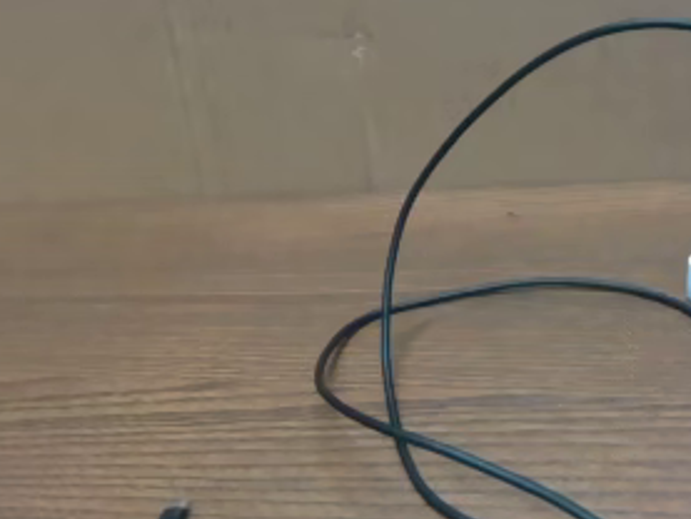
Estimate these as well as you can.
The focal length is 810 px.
1. I want to know how far point x=575, y=96 is from the camera. (Unit: meters) A rough figure will do.
0.58
2. Judge whether point x=477, y=323 lies more than 1 meter away from the camera. (Y/N)
N
3. Quick check: how far is point x=183, y=16 from point x=477, y=323, in meters? A rough figure will do.
0.34
4. i need the depth for point x=215, y=445
(Unit: meters) A rough figure will do.
0.40
